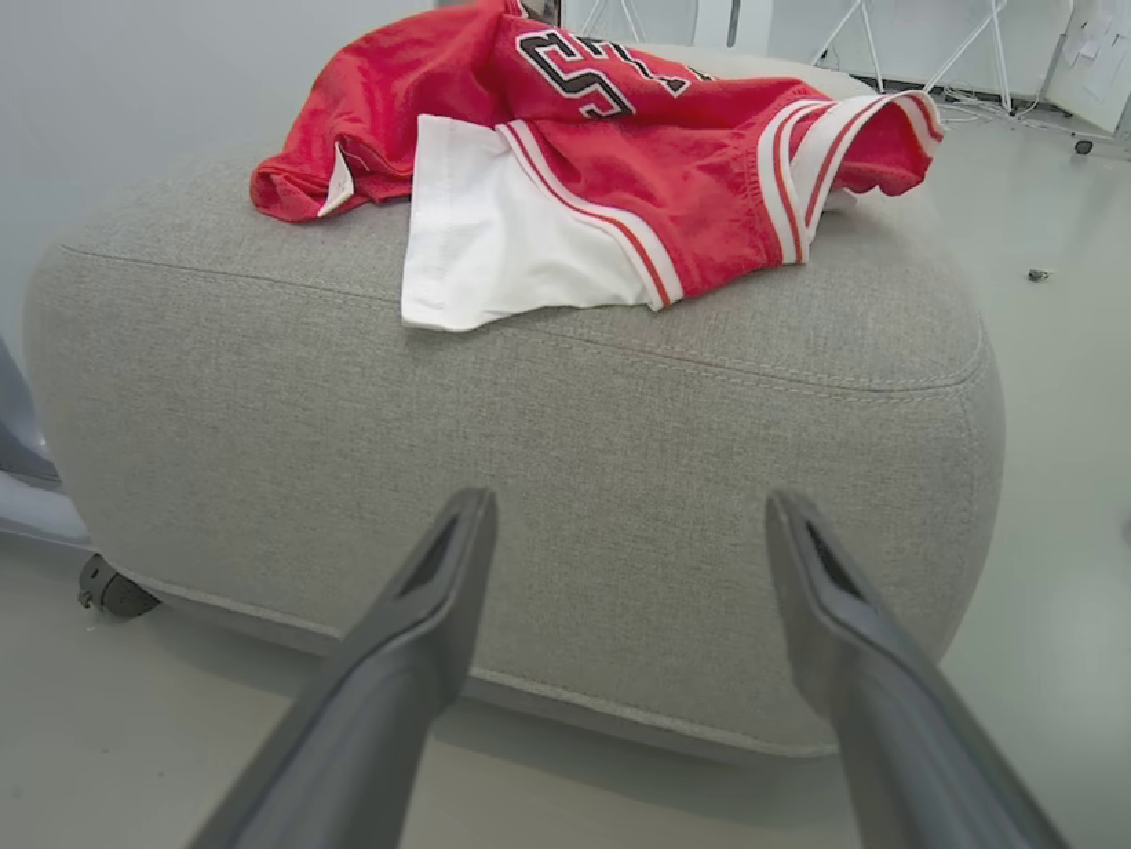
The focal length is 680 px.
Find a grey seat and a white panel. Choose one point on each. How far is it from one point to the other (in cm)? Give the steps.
Grey seat: at (555, 412), depth ≈ 30.2 cm
White panel: at (486, 240), depth ≈ 32.5 cm
Difference in the image plane ≈ 9.2 cm
Depth difference = 32.5 - 30.2 = 2.3 cm
Distance = sqrt(difference in the image plane^2 + depth difference^2) = sqrt(9.2^2 + 2.3^2) = 9.5 cm
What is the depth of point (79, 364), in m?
0.354
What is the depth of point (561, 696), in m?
0.396
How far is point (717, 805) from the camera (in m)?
0.469
